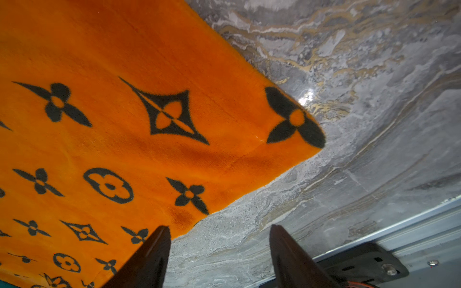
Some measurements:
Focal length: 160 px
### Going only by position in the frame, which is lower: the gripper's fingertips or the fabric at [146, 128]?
In the frame, the gripper's fingertips appear lower than the fabric at [146, 128].

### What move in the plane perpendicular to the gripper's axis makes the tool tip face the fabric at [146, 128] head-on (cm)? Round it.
7 cm left and 3 cm up in the gripper's own frame.

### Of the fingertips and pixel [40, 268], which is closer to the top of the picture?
The fingertips are closer to the top edge than pixel [40, 268].

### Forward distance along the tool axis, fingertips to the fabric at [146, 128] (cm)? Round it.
7 cm from the fingertips.

